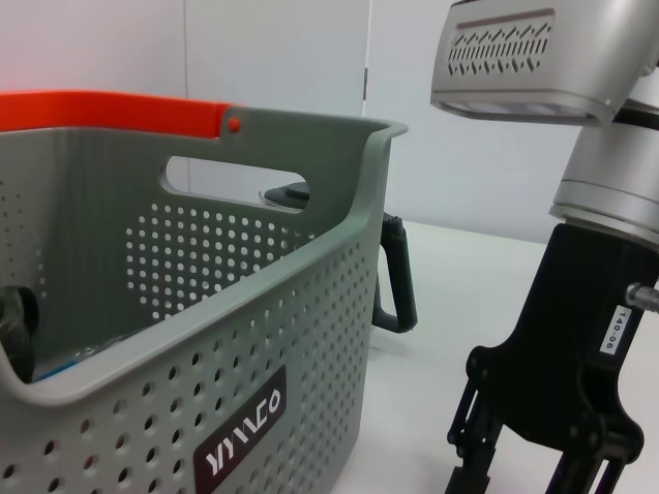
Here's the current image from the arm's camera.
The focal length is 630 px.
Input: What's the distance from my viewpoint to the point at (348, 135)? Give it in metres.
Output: 0.363m
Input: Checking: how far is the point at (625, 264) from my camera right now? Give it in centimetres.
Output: 25.3cm
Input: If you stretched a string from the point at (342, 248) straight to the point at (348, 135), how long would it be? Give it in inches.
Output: 4.2in
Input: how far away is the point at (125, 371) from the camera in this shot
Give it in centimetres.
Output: 14.7cm
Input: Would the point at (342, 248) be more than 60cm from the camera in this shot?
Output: nope
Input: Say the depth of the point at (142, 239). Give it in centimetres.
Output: 44.3cm
